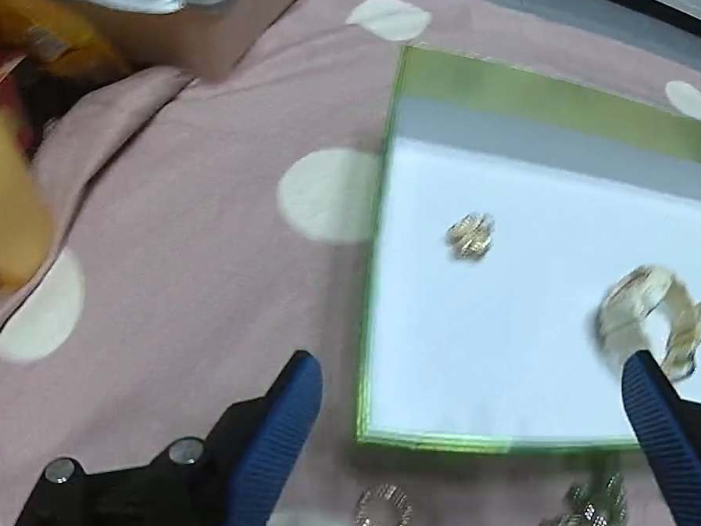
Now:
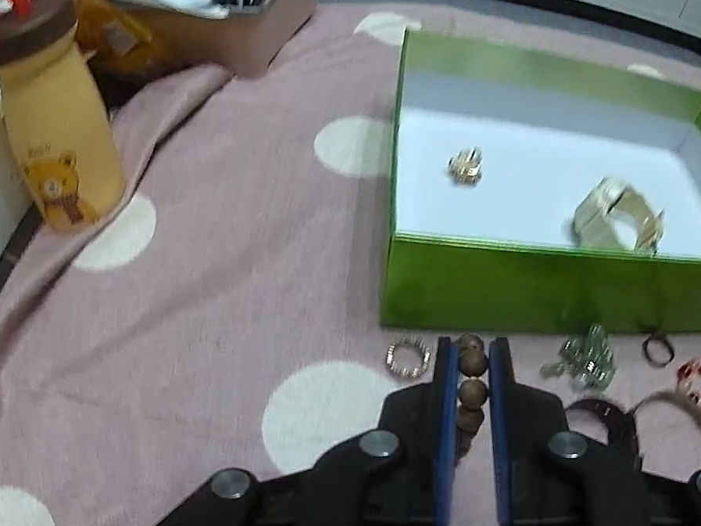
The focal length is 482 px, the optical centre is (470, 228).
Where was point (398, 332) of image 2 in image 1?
[371, 477]
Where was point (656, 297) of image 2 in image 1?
hidden
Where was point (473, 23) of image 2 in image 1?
[493, 17]
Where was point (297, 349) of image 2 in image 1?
hidden
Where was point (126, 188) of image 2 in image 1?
[53, 241]
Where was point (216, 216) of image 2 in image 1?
[152, 294]
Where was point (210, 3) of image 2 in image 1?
out of view
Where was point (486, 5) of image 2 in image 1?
out of view
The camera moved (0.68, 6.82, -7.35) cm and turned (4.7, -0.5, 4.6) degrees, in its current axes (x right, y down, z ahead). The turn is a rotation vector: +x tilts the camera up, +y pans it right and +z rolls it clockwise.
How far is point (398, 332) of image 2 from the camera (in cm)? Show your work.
Match in image 1: (371, 477)
Lens distortion: too large to triangulate
Depth ≈ 24.8 cm
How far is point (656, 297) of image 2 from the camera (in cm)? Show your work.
Match in image 1: hidden, so can't triangulate
Depth ≈ 24.6 cm
